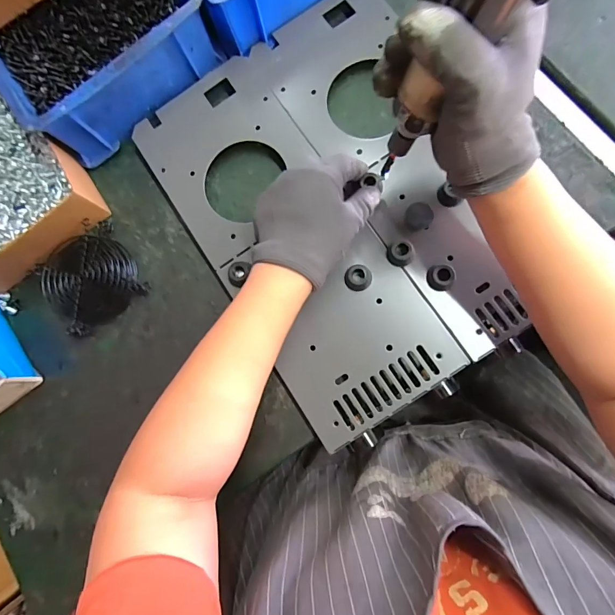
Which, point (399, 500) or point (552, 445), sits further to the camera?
point (552, 445)

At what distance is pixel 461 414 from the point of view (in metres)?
0.491

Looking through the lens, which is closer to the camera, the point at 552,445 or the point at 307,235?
the point at 307,235

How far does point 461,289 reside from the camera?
13.59 inches

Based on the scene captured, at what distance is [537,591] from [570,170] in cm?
34.3

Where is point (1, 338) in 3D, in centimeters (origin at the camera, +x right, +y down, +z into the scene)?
(-31.3, 3.2, 38.9)

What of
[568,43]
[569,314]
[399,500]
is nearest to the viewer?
[569,314]

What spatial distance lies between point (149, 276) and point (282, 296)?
187 millimetres

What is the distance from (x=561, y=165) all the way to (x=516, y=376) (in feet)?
0.944

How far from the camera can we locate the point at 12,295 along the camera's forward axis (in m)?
0.422

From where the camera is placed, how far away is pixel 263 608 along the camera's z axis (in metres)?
0.227

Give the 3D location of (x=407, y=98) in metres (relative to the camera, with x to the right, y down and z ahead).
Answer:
(0.062, -0.130, 0.237)

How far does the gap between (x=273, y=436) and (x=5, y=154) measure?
1.354 feet

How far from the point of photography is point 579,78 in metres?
0.369

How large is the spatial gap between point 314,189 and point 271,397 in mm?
196

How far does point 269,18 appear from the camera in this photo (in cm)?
38.6

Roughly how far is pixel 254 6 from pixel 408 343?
1.151 ft

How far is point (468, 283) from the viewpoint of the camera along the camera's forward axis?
34.5 centimetres

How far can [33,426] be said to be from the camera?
398mm

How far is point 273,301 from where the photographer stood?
0.286 meters

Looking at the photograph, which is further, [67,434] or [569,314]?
[67,434]

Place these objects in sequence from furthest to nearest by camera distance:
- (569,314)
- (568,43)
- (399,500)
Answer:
(568,43) → (399,500) → (569,314)

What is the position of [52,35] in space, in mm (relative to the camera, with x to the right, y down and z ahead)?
(-266, -283, 396)
